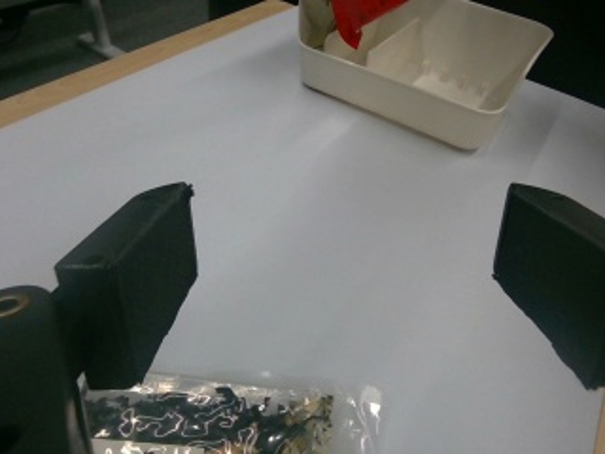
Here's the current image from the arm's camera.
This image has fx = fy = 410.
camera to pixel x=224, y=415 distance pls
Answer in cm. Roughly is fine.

~21 cm.

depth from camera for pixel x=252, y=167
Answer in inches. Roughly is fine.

~14 in.

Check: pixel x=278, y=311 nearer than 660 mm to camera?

Yep.

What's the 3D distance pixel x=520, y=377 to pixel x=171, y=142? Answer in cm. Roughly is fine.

~34 cm.

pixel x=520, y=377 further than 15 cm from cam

Yep.

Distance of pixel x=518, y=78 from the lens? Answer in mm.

~391 mm.

